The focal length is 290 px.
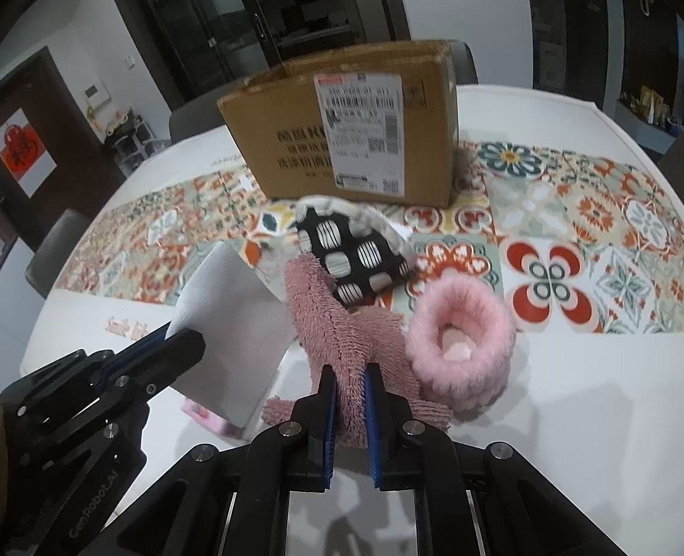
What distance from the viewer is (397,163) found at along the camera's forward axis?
0.24 meters

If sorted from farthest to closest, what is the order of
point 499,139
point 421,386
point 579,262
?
1. point 499,139
2. point 579,262
3. point 421,386

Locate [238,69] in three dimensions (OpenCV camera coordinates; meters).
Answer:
(-0.623, -1.255, 1.314)

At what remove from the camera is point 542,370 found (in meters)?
0.16

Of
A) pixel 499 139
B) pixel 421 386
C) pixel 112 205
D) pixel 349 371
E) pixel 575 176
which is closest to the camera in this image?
pixel 349 371

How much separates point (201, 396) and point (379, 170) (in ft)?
0.77

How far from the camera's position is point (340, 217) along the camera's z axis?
0.661 feet

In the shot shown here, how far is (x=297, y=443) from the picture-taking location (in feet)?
0.22

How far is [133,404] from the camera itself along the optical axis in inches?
3.12

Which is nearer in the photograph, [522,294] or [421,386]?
[421,386]

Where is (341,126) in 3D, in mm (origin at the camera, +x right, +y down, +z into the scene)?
(-1, -133, 228)

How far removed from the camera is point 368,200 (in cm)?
29.5

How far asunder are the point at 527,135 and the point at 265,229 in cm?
39.4

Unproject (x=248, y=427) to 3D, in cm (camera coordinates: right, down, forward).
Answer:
(-7.1, 11.2, 18.9)

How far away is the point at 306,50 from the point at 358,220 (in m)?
3.29

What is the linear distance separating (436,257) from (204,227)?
0.31 m

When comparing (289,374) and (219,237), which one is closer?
(289,374)

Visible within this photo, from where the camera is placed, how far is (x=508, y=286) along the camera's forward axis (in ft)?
0.66

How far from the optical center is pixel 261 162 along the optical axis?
11.86 inches

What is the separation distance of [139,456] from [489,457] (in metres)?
0.10

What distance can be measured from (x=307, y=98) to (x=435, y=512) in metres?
0.27

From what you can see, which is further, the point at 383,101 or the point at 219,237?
the point at 219,237

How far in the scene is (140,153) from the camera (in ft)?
5.02
